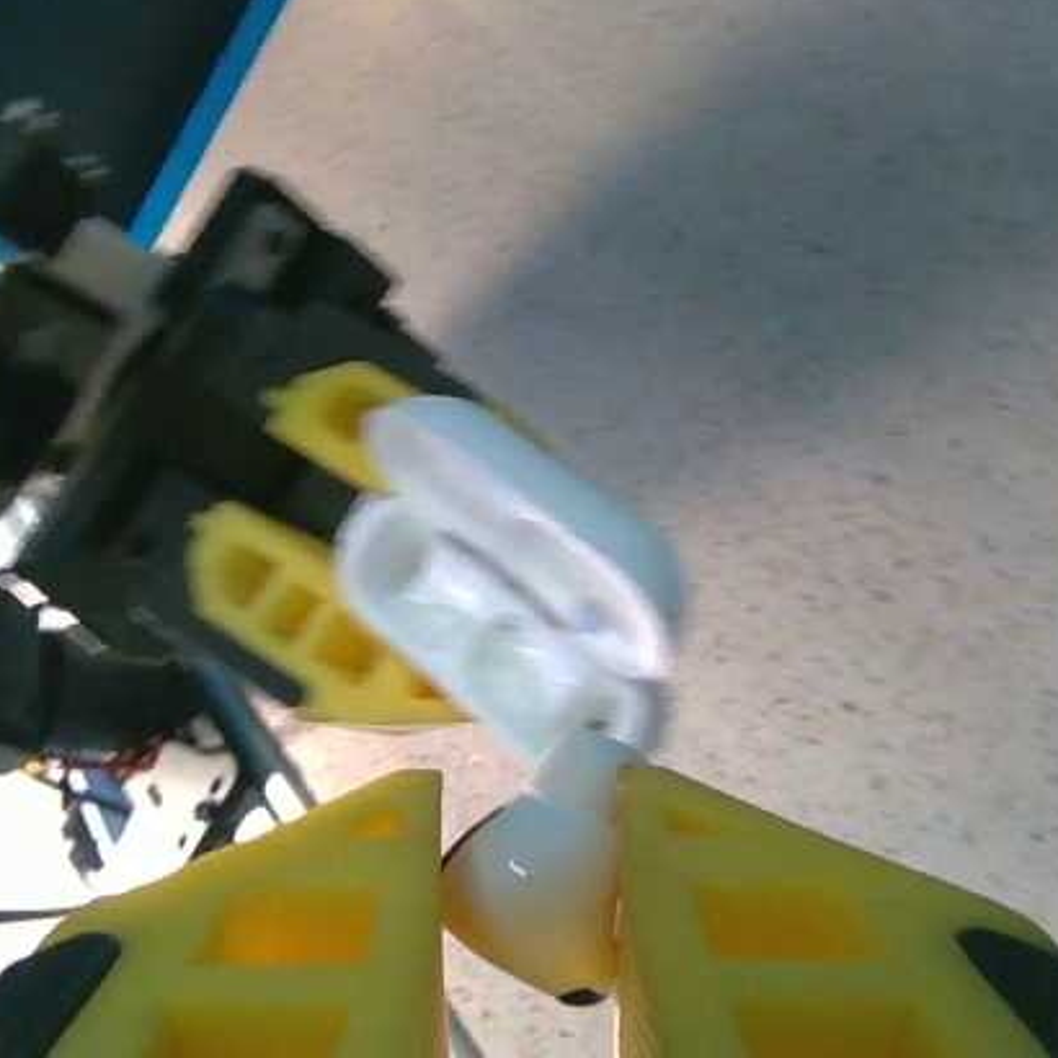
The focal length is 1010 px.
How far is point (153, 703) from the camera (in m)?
0.519
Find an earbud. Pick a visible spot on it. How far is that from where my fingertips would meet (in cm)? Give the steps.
Where the fingertips would meet: at (532, 824), depth ~ 9.3 cm
Earbud: at (532, 870), depth ~ 8.4 cm
Ahead = object depth - fingertip depth = 8.4 - 9.3 = -0.9 cm
Right of the fingertips ~ 0.0 cm
Down from the fingertips ~ 0.1 cm
Straight-line distance = sqrt(ahead**2 + right**2 + down**2) = sqrt((-0.9)**2 + 0.0**2 + 0.1**2) = 0.9 cm
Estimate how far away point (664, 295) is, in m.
0.409
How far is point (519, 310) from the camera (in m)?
0.459
